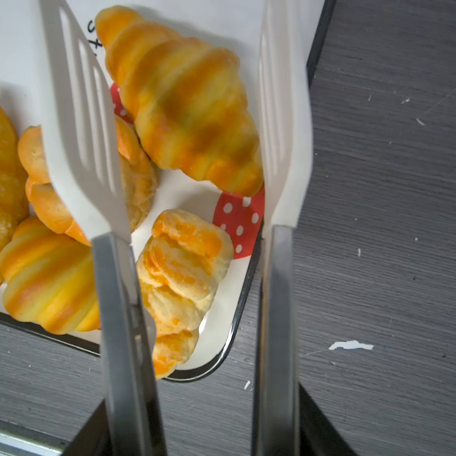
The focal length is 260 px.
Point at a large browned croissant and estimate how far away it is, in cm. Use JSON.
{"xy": [187, 103], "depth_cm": 14.8}
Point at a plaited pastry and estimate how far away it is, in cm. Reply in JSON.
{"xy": [183, 260], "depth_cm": 15.9}
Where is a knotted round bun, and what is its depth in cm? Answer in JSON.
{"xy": [140, 178], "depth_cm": 16.5}
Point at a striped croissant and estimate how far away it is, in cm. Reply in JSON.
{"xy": [49, 276], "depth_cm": 16.7}
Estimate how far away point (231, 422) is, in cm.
22.1
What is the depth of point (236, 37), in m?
0.18
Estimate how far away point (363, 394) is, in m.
0.21
